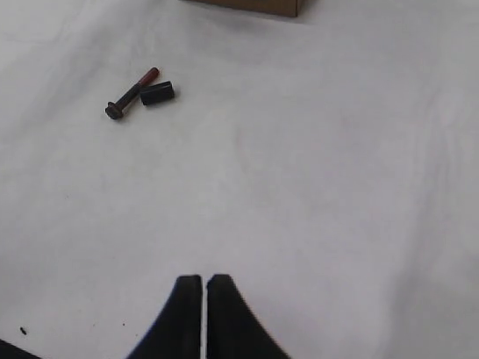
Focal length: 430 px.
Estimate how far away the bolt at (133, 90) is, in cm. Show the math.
Actual size ≈ 7.5 cm
Opposite edges: (109, 116), (156, 68)
Size in the image = √((156 − 109)² + (116 − 68)²) = 67 px
Distance = focal length × actual size ÷ size in the image = 430 × 7.5 ÷ 67 = 48.1 cm
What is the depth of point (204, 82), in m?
0.462
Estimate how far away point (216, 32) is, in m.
0.491
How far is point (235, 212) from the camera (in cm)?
39.0
